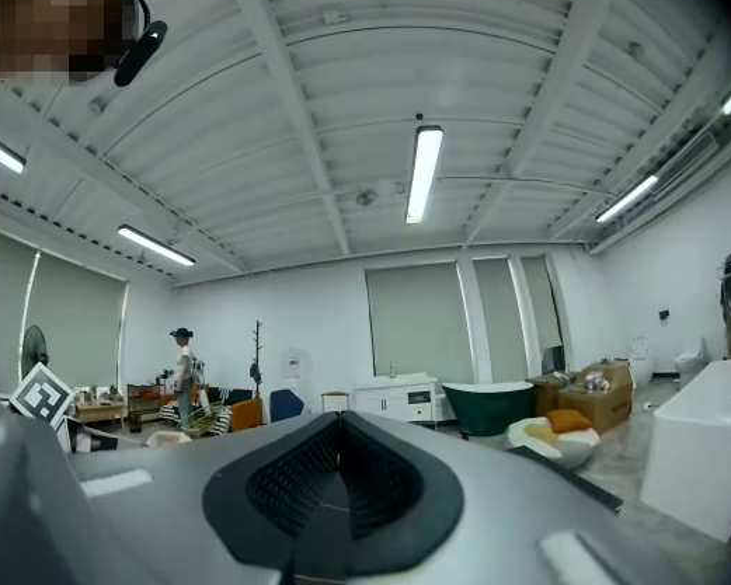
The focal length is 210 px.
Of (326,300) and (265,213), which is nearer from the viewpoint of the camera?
(265,213)

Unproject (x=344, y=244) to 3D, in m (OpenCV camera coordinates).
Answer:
(-0.288, -0.671, 2.942)

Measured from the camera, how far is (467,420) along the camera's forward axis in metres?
2.234

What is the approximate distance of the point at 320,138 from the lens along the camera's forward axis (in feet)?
5.057

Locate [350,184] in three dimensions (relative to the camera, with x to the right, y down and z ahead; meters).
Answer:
(-0.144, -1.137, 2.121)

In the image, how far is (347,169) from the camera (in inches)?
75.31

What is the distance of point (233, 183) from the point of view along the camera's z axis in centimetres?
175.1

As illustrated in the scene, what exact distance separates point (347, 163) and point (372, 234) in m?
1.362

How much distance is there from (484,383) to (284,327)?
3.166m

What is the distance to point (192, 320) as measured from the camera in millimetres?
3257

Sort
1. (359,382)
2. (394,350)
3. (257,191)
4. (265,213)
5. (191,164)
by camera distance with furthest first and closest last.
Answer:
(394,350)
(359,382)
(265,213)
(257,191)
(191,164)

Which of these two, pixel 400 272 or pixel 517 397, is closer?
pixel 517 397

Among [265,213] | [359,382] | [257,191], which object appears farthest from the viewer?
[359,382]

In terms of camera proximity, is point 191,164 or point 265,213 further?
point 265,213

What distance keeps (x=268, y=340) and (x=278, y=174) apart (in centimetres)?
242.8

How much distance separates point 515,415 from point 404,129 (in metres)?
3.189

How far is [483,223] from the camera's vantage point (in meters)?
2.683

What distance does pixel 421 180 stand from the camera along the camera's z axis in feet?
5.760

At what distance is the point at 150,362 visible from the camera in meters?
2.639

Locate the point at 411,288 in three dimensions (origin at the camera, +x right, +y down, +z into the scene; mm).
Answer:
(735, -71, 3372)

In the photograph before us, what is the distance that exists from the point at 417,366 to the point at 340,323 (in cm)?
132.8

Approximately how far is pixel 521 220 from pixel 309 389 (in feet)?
13.681

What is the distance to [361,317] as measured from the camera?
10.523 ft
